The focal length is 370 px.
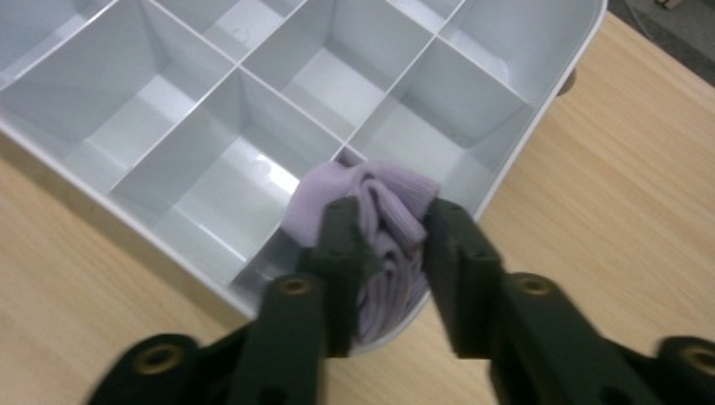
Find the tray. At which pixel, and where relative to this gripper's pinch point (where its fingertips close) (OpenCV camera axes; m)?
(547, 102), offset (0.075, -0.051, 0.048)

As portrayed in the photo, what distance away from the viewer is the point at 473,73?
0.619 ft

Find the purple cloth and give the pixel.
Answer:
[380,191]

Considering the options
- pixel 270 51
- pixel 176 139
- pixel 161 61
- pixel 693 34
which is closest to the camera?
pixel 176 139

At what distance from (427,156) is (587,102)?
0.136m

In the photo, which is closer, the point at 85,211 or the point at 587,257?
the point at 85,211

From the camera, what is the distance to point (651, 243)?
243mm

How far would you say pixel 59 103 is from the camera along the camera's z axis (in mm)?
173

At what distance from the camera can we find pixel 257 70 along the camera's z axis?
0.185 metres

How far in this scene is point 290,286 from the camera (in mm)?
71

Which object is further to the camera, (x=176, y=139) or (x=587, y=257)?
(x=587, y=257)

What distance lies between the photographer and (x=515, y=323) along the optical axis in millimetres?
62

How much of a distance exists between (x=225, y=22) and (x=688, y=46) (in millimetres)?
1735

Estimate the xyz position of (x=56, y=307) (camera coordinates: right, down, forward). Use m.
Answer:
(-0.152, 0.053, 0.184)

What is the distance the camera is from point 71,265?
18.9 cm

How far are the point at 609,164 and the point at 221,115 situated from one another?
0.254 metres

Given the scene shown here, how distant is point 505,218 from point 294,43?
0.164 m

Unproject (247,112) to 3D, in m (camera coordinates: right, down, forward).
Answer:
(-0.061, -0.050, 0.202)

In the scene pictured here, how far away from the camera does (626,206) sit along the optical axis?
0.247 metres
